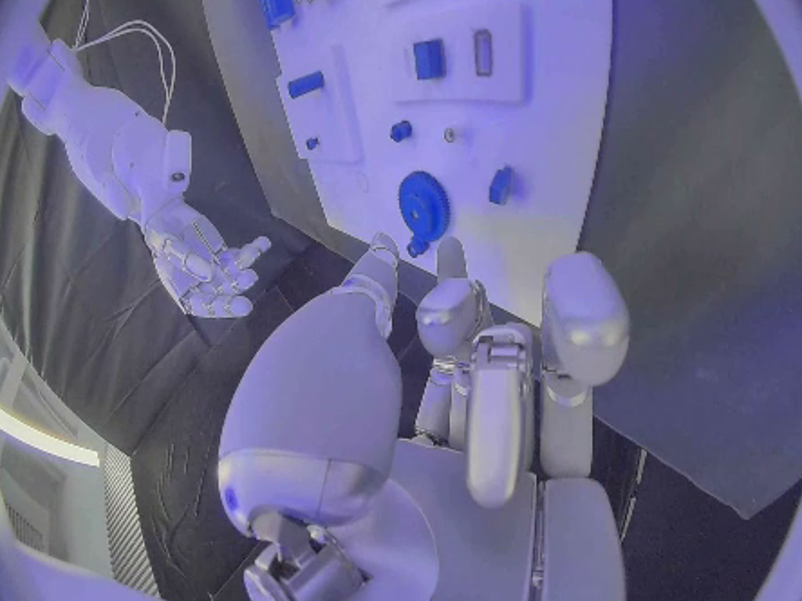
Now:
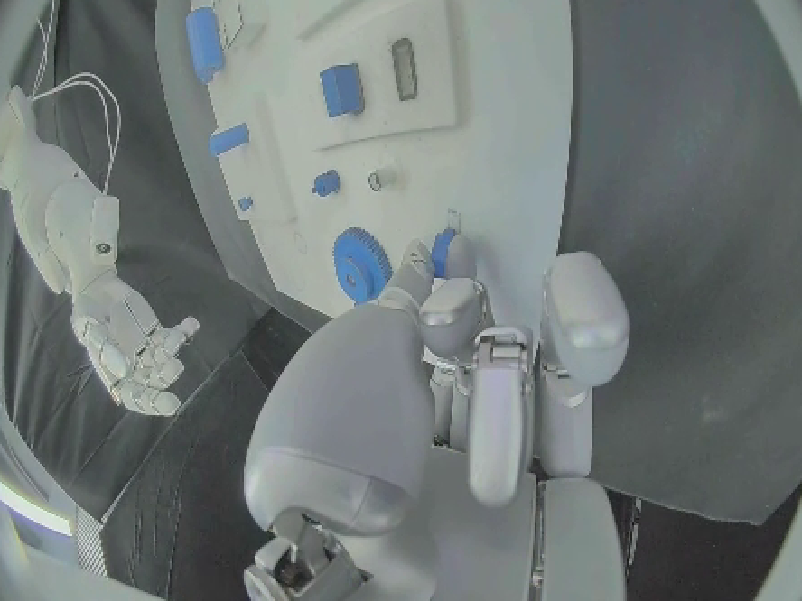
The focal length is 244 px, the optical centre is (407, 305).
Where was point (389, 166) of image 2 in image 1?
[460, 124]
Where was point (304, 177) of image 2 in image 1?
[377, 124]
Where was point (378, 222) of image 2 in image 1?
[444, 169]
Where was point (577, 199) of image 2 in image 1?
[605, 172]
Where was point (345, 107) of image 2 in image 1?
[431, 74]
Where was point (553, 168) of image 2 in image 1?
[589, 146]
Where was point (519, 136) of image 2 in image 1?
[566, 119]
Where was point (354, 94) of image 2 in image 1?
[438, 64]
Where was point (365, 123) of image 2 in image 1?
[444, 88]
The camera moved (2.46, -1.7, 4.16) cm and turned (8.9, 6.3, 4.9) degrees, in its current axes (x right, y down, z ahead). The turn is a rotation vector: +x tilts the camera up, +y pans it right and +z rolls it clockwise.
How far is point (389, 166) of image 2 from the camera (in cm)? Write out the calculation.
Match in image 1: (460, 124)
Lens distortion: too large to triangulate
Depth: about 14.5 cm
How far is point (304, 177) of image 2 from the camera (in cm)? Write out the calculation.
Match in image 1: (377, 124)
Lens distortion: too large to triangulate
Depth: about 19.6 cm
